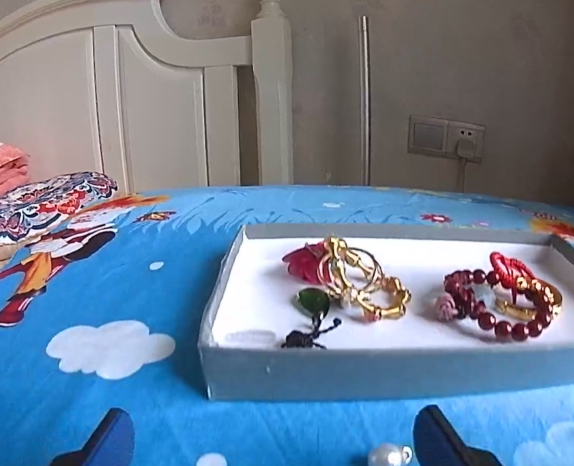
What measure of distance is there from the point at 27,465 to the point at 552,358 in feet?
0.874

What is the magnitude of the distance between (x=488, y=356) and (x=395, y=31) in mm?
837

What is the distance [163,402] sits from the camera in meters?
0.180

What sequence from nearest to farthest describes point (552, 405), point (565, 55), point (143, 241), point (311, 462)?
point (311, 462)
point (552, 405)
point (143, 241)
point (565, 55)

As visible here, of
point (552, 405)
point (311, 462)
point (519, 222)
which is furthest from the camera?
point (519, 222)

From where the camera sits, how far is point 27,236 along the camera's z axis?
61.5cm

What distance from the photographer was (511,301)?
0.266 metres

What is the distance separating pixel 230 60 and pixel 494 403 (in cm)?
87.4

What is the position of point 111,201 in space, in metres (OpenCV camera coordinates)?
(-0.250, -0.053, 0.539)

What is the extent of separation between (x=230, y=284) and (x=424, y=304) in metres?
0.132

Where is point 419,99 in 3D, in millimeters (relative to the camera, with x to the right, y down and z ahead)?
(295, -312, 845)

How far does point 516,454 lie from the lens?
5.49 inches

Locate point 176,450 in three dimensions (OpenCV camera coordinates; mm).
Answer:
(-48, 93, 151)

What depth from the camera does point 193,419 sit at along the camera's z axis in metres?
0.170

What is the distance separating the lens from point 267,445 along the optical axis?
15.5cm

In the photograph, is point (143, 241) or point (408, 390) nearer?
point (408, 390)

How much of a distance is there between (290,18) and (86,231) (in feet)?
2.291

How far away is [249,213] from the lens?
0.472 meters

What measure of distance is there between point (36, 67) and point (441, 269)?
1235 mm

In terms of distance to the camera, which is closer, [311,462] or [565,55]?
[311,462]

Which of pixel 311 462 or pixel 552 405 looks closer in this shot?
pixel 311 462

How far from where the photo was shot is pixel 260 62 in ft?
2.740

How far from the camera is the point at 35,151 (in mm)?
1073
